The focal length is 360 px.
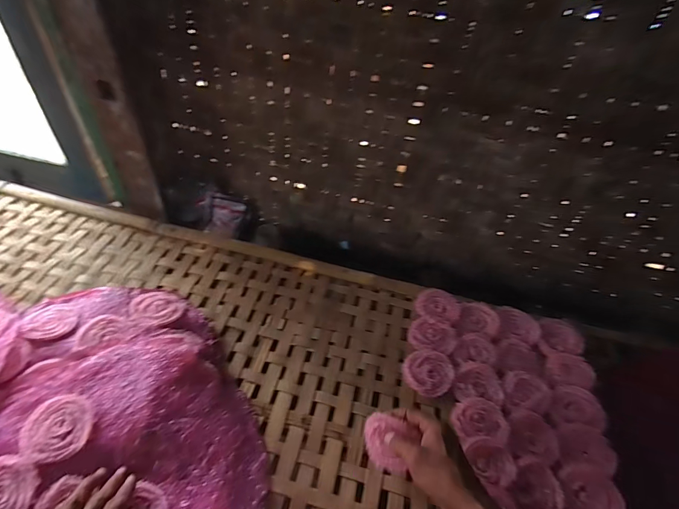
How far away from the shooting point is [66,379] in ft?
1.502

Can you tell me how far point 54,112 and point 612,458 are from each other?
108.8 cm

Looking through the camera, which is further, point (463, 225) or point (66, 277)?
point (463, 225)

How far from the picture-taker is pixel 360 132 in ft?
2.211

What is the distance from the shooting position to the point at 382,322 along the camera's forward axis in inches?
24.47

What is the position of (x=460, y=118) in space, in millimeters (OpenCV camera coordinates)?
(191, -215, 611)

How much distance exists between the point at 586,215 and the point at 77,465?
84.8 cm

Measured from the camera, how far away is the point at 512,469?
18.52 inches

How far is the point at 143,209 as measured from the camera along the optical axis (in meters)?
0.827

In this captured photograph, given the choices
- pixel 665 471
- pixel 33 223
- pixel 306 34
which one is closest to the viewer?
pixel 306 34

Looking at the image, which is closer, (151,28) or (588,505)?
(588,505)

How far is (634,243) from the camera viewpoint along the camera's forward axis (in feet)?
2.253

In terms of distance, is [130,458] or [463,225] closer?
[130,458]

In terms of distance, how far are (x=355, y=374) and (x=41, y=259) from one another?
589 millimetres

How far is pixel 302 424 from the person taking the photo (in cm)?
49.3

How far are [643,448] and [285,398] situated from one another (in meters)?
0.975

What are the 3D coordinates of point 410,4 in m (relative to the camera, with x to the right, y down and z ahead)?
(0.094, -0.341, 0.531)

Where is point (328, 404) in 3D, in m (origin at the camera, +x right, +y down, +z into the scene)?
(-0.017, 0.219, 0.513)

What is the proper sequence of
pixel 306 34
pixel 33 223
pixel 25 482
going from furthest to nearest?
pixel 33 223 > pixel 306 34 > pixel 25 482

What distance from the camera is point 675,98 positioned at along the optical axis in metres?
0.527

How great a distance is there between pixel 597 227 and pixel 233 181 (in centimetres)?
72.8

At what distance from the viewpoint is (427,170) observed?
0.692 metres

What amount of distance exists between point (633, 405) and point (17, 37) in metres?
1.534
